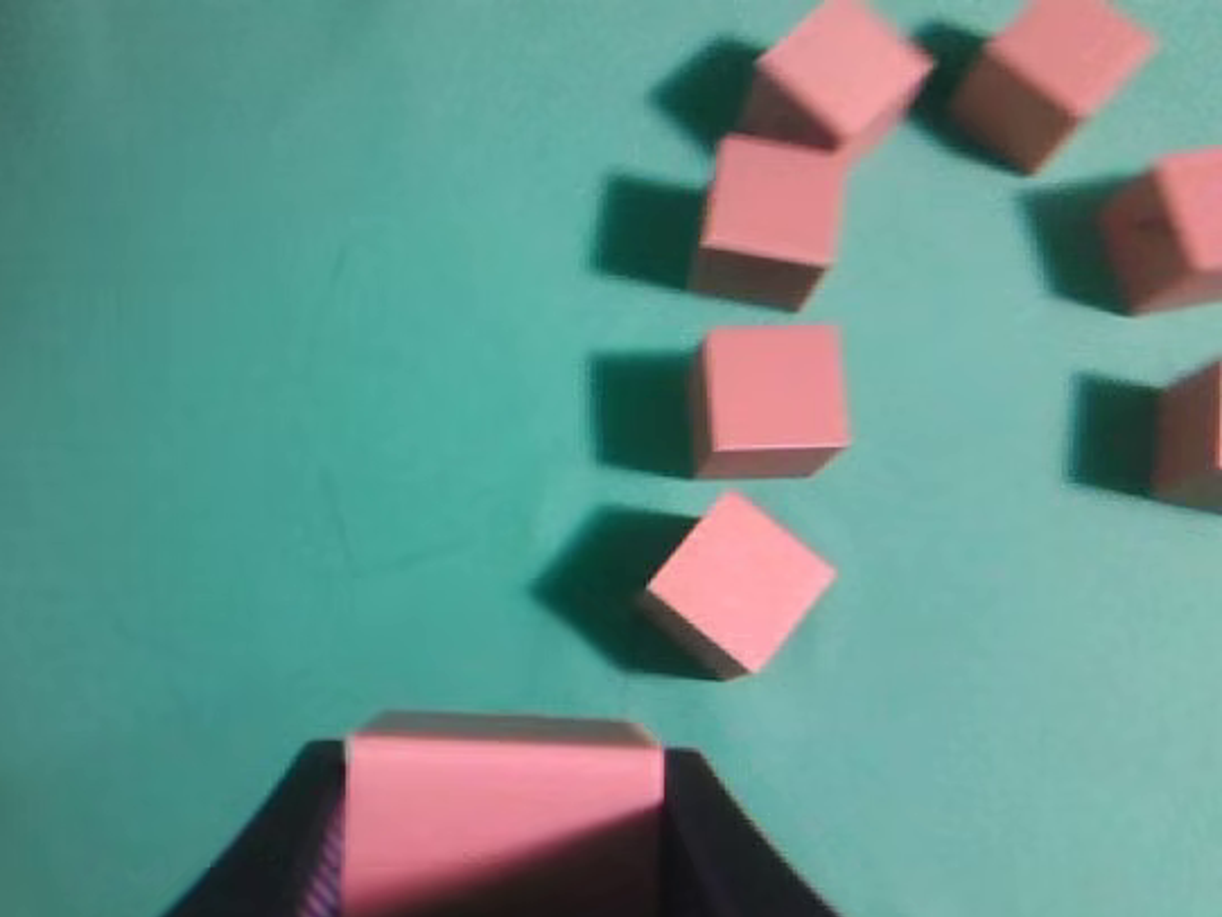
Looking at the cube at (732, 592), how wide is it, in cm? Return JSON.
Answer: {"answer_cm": 2.9}
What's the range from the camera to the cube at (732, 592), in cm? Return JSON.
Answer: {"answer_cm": 24.3}
